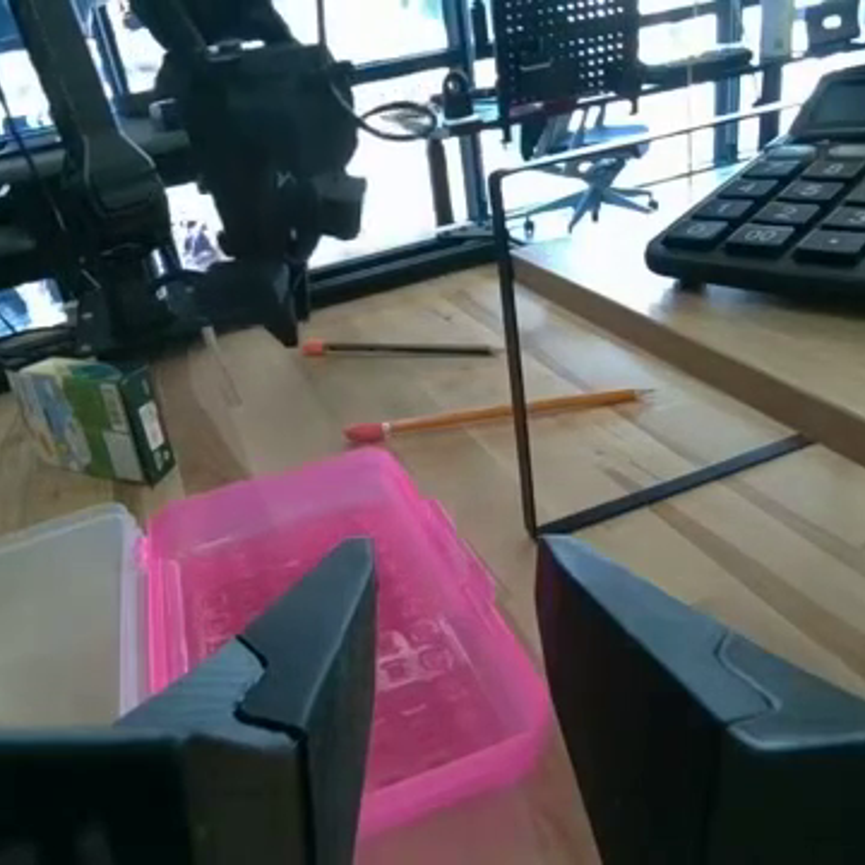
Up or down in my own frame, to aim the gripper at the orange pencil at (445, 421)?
down
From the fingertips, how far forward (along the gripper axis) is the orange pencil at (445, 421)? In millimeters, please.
382 mm
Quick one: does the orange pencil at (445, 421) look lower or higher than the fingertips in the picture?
higher
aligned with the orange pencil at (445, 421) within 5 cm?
no
